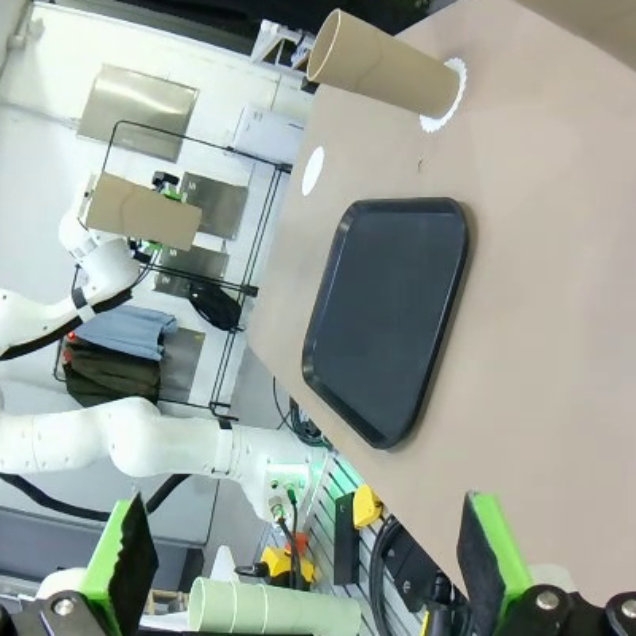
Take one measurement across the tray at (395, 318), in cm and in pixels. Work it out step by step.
Real size ≈ 26.5 cm
Opposite edges: (351, 426), (417, 199)
Size in the image = sqrt((417 - 351)^2 + (426 - 199)^2) = 236 px
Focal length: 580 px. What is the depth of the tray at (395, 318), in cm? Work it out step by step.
Depth = focal length * real size / size in the image = 580 * 26.5 / 236 = 65.1 cm
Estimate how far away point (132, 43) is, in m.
3.925
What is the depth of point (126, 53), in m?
3.927
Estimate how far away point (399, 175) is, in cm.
69.1
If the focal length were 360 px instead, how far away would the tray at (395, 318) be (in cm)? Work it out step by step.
Depth = focal length * real size / size in the image = 360 * 26.5 / 236 = 40.4 cm
